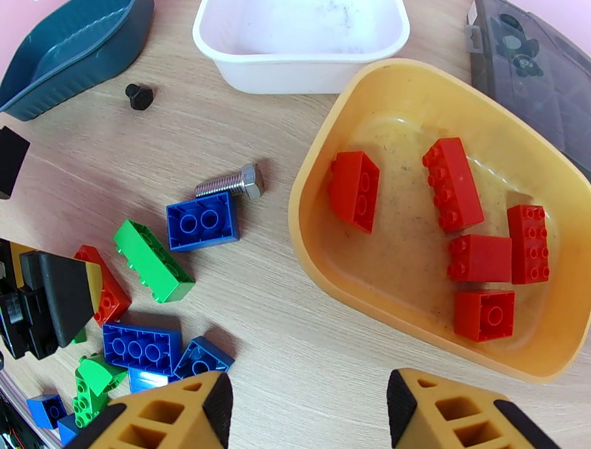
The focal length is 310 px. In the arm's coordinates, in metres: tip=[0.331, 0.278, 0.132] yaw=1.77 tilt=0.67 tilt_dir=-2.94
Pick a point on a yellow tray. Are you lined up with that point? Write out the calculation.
Yellow tray: pixel (304, 214)
Where the gripper would land, going straight down: (308, 336)
Gap right in the image: about -0.002 m
Gap up in the image: about 0.074 m
Image right, in the arm's axes = (cos(yaw), sin(yaw)) = (cos(1.77), sin(1.77)) = (-0.198, 0.980)
Image up, in the arm's axes = (-sin(yaw), cos(yaw)) = (-0.980, -0.198)
Move = gap right * image right + gap up * image up = -0.002 * (-0.198, 0.980) + 0.074 * (-0.980, -0.198) = (-0.072, -0.017) m
Target = tip + move = (0.331, 0.278) + (-0.072, -0.017) = (0.259, 0.261) m
Length of the move = sqrt((-0.072)^2 + (-0.017)^2) = 0.074 m
Lined up (within 0.02 m)? 0.074 >= 0.02, so no
